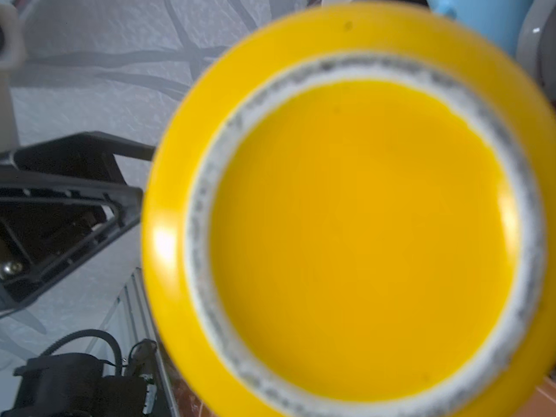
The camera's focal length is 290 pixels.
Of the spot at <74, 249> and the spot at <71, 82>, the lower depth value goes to the spot at <74, 249>.
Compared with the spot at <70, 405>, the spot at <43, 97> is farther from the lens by 0.213 metres.
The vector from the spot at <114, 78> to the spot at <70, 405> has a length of 0.496 metres.
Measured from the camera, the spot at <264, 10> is 0.671 metres away.
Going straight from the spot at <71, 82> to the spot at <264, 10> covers 0.395 metres.
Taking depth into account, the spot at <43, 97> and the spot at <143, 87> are 0.152 metres apart.
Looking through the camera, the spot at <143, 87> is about 0.618 metres away.
